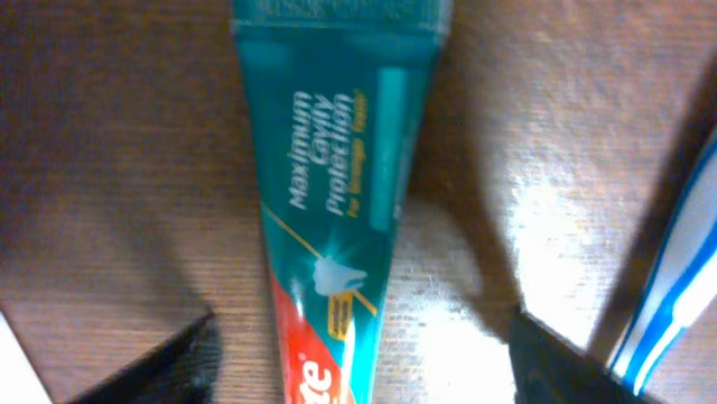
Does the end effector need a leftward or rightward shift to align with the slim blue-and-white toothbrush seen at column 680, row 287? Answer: right
